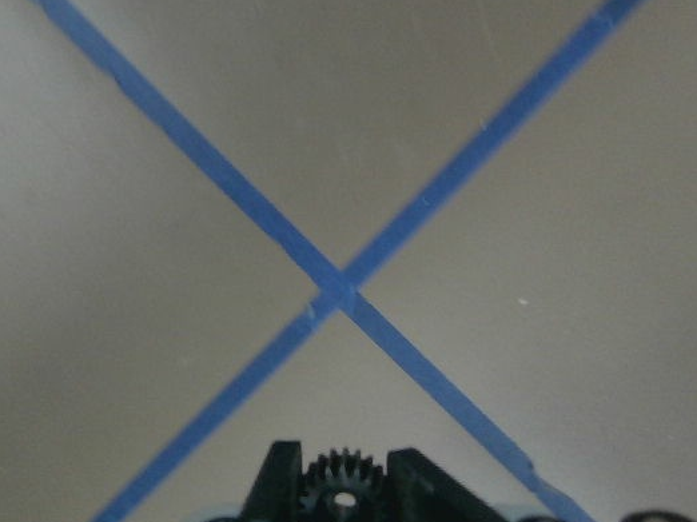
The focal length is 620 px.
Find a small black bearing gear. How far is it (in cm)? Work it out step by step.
Location: (342, 506)
Endpoints: (299, 501), (383, 501)
Apparent size = 383 - 299 = 84 px
Actual size ≈ 1.8 cm
Depth = focal length · actual size / apparent size = 620 · 1.8 / 84 = 13.3 cm
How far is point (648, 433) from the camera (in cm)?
25.0
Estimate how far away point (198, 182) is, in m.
0.241
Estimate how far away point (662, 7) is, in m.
0.221
